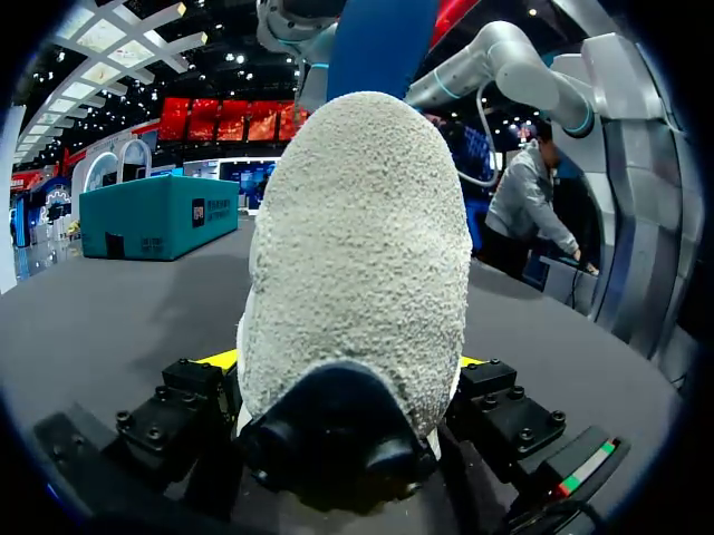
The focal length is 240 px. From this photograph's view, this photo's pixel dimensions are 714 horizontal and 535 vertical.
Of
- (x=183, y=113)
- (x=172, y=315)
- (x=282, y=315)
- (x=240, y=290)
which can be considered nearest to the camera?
(x=282, y=315)

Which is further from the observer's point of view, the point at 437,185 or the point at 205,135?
the point at 205,135

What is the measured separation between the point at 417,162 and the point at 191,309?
0.22m

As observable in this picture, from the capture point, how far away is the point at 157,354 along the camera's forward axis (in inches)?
4.57

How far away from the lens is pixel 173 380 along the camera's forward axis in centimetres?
6.0

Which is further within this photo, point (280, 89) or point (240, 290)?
point (280, 89)

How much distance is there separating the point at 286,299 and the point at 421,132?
67 mm

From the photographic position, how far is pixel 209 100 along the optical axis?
170.36 inches

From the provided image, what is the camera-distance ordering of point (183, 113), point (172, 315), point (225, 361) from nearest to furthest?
point (225, 361) < point (172, 315) < point (183, 113)

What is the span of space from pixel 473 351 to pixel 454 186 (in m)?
0.15

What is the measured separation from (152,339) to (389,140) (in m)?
0.20

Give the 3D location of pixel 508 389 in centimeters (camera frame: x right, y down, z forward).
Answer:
(6.1, 4.7, 6.5)

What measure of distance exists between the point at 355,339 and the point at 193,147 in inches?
267.43

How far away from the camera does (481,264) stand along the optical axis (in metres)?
0.45

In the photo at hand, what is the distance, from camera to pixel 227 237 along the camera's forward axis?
1.720ft

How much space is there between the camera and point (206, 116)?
446.3 cm

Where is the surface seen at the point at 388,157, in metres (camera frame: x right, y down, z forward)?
(0.012, -0.032, 0.064)

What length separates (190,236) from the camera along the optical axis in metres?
0.37

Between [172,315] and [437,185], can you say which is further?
[172,315]

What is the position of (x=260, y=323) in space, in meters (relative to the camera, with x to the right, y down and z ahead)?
(-0.023, 0.016, 0.059)

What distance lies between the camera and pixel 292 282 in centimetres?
6.0

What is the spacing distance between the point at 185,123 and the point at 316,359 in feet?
23.32

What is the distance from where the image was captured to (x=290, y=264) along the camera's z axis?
61 mm
